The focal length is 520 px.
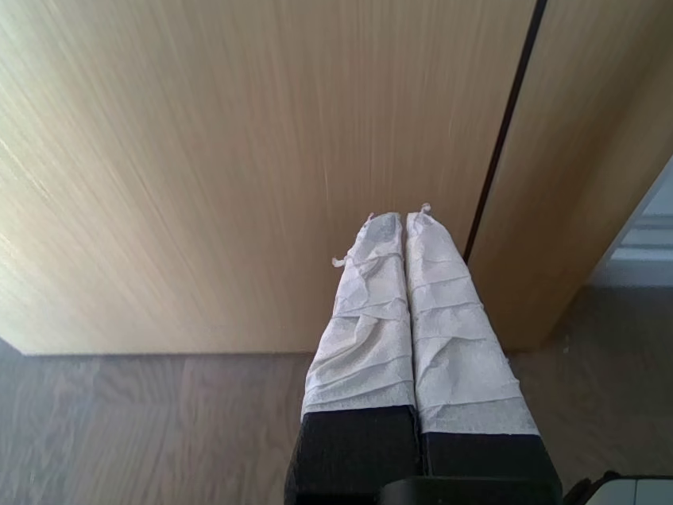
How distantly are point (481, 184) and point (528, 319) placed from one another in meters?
0.297

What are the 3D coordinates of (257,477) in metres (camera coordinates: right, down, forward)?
(-0.106, 0.303, 0.695)

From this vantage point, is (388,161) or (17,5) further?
(388,161)

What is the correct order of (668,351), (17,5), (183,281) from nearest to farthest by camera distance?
(17,5) → (183,281) → (668,351)

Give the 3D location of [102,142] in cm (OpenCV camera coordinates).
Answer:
(-19.1, -9.0, 42.8)

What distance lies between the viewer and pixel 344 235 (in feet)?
1.716

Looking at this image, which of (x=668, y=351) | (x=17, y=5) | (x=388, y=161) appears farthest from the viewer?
(x=668, y=351)

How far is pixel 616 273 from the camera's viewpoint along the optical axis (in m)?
0.812

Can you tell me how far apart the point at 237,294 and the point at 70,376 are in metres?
0.351

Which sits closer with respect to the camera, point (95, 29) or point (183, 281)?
point (95, 29)

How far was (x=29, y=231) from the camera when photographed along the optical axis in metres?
0.531

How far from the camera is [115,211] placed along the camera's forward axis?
1.650 ft

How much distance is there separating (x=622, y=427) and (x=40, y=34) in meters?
0.803

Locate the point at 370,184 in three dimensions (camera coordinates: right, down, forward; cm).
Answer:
(3.1, -6.0, 46.2)

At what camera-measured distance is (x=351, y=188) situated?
467mm

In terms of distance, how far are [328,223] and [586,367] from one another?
50.0 centimetres

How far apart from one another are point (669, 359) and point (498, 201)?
1.632ft

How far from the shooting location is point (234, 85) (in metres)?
0.378

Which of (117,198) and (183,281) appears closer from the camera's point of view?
(117,198)

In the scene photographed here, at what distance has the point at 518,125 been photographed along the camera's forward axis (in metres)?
0.401

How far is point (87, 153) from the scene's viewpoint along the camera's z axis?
17.27 inches

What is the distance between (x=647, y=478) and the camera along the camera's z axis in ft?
1.479

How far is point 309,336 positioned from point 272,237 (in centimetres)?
23.7
